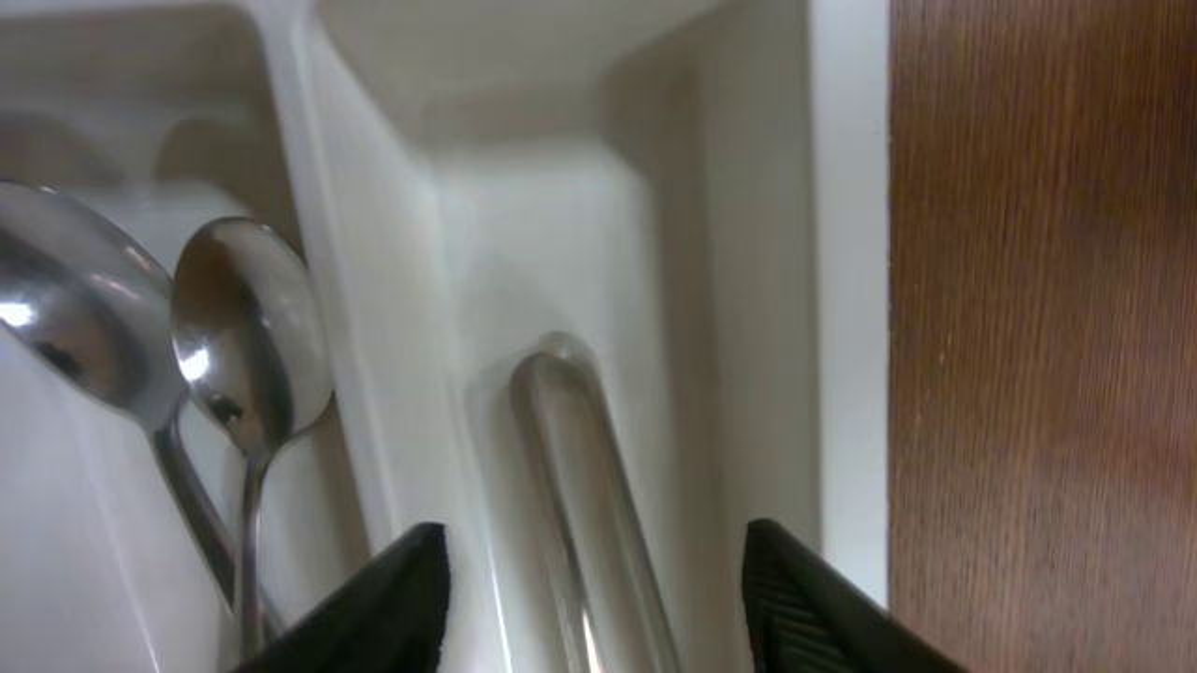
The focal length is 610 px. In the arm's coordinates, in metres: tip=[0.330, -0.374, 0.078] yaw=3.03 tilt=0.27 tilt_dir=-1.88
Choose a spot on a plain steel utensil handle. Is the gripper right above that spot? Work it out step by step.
Plain steel utensil handle: pixel (558, 400)
Spot straight below the gripper: (583, 402)
Offset right in the image ≈ -0.007 m
Offset up in the image ≈ 0.000 m
Image right, in the arm's axes = (cos(yaw), sin(yaw)) = (cos(3.03), sin(3.03)) = (-0.994, 0.111)
Image up, in the arm's axes = (-sin(yaw), cos(yaw)) = (-0.111, -0.994)
Move = offset right × image right + offset up × image up = -0.007 × (-0.994, 0.111) + 0.000 × (-0.111, -0.994) = (0.007, -0.001) m
Goal = tip + move = (0.330, -0.374) + (0.007, -0.001) = (0.337, -0.375) m
Length of the move = √(0.007² + (-0.001)²) = 0.007 m
Lined up (within 0.02 m)? 0.007 < 0.02, so yes
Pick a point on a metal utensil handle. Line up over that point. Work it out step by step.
Metal utensil handle: pixel (563, 357)
Spot straight below the gripper: (583, 402)
Offset right in the image ≈ -0.005 m
Offset up in the image ≈ 0.012 m
Image right, in the arm's axes = (cos(yaw), sin(yaw)) = (cos(3.03), sin(3.03)) = (-0.994, 0.111)
Image up, in the arm's axes = (-sin(yaw), cos(yaw)) = (-0.111, -0.994)
Move = offset right × image right + offset up × image up = -0.005 × (-0.994, 0.111) + 0.012 × (-0.111, -0.994) = (0.004, -0.012) m
Goal = tip + move = (0.330, -0.374) + (0.004, -0.012) = (0.334, -0.386) m
Length of the move = √(0.004² + (-0.012)²) = 0.013 m
Lined up to begin with (within 0.02 m)? 0.013 < 0.02, so yes
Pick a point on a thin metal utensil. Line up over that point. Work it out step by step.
Thin metal utensil: pixel (247, 333)
Spot straight below the gripper: (583, 402)
Offset right in the image ≈ -0.079 m
Offset up in the image ≈ 0.024 m
Image right, in the arm's axes = (cos(yaw), sin(yaw)) = (cos(3.03), sin(3.03)) = (-0.994, 0.111)
Image up, in the arm's axes = (-sin(yaw), cos(yaw)) = (-0.111, -0.994)
Move = offset right × image right + offset up × image up = -0.079 × (-0.994, 0.111) + 0.024 × (-0.111, -0.994) = (0.076, -0.033) m
Goal = tip + move = (0.330, -0.374) + (0.076, -0.033) = (0.406, -0.407) m
Length of the move = √(0.076² + (-0.033)²) = 0.083 m
Lined up to begin with (within 0.02 m)? 0.083 ≥ 0.02, so no
